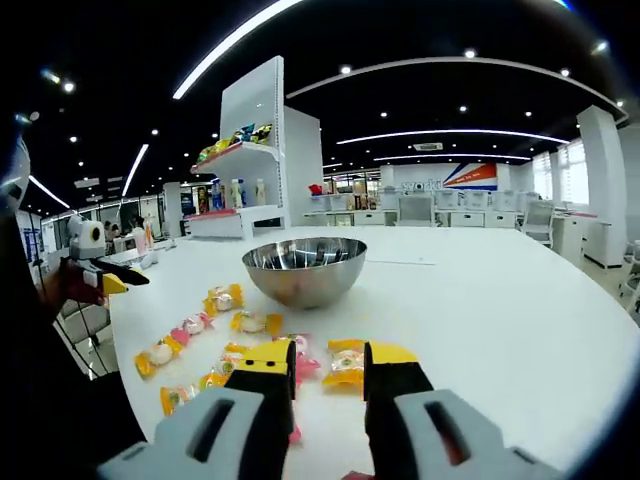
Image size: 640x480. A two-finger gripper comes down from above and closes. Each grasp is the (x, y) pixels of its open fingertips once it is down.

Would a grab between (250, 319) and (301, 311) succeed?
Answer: No

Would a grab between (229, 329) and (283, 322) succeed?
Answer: Yes

